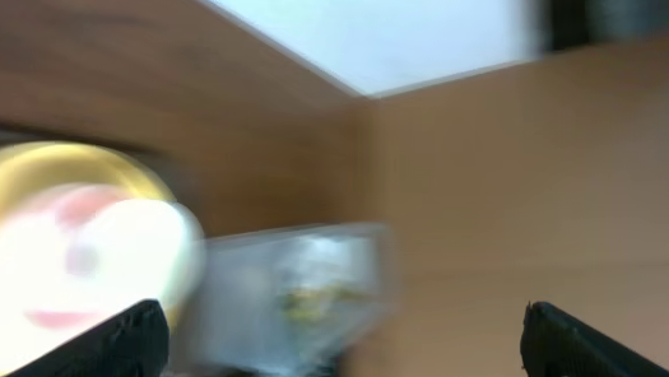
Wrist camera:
(1) am i right that the spot at pixel (124,333) is further from camera than the spot at pixel (556,223)
(A) No
(B) Yes
Solution: A
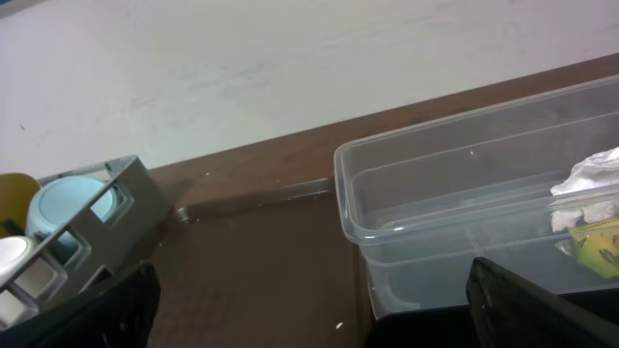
(2) am i right that the spot at pixel (337,216) is further from camera than the spot at pixel (133,221)
(A) Yes
(B) No
Solution: B
